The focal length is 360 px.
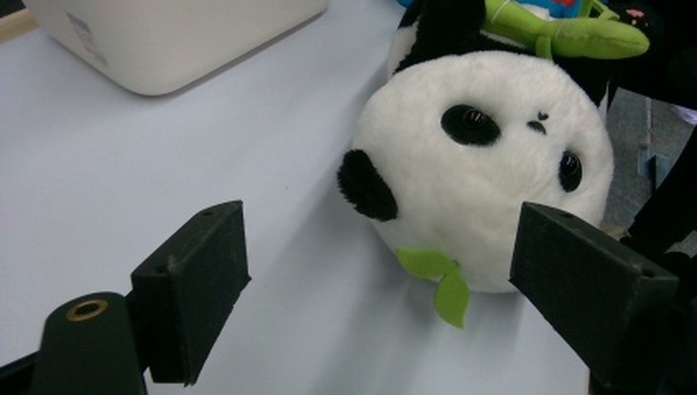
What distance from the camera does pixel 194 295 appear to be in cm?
7.1

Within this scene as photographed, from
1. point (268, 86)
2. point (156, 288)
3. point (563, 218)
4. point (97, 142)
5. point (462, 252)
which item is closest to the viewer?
point (156, 288)

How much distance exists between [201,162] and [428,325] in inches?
7.47

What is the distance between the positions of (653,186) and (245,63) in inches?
57.87

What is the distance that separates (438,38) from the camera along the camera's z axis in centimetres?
20.5

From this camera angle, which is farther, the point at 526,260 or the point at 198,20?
the point at 198,20

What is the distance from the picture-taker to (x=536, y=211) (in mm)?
89

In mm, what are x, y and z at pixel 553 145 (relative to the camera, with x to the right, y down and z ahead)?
(88, -23, 153)

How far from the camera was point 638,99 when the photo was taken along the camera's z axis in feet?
5.081

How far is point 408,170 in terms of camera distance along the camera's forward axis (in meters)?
0.165

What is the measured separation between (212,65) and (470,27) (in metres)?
0.215

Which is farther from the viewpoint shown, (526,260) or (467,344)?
(467,344)

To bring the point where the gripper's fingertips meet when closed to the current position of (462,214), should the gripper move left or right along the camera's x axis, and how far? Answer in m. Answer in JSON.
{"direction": "right", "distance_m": 0.040}

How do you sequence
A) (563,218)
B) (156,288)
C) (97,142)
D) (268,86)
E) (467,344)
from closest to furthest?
(156,288), (563,218), (467,344), (97,142), (268,86)

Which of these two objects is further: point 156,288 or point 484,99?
point 484,99

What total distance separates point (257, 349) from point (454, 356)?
0.355 feet

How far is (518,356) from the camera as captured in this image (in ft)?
0.660

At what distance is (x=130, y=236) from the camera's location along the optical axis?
0.719ft

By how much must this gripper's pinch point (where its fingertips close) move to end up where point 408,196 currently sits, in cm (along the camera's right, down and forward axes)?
(1.8, -0.8, 5.2)

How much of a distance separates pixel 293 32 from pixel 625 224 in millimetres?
1249

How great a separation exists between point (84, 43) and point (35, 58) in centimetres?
8.8

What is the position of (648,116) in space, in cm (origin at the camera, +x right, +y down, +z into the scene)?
(125.9, -34.4, 148.5)

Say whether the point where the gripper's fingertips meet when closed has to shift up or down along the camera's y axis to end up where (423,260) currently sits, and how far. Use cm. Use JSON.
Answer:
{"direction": "down", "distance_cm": 2.2}

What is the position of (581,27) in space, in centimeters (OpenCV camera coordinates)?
(11.6, -8.5, 17.6)

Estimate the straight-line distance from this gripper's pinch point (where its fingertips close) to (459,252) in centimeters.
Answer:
6.7

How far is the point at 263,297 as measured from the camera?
206 mm

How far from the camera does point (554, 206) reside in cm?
15.7
